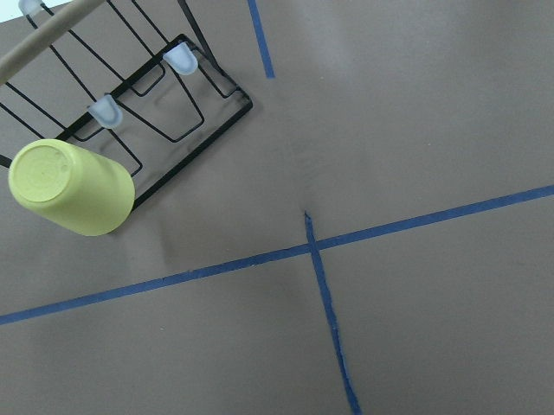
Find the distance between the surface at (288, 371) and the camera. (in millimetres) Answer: 396 millimetres
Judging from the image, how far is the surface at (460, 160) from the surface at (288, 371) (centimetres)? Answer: 27.9 centimetres
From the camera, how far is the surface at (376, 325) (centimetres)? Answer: 39.5 centimetres
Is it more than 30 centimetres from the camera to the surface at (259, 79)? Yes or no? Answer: yes
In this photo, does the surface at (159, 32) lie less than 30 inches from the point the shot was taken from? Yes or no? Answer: yes
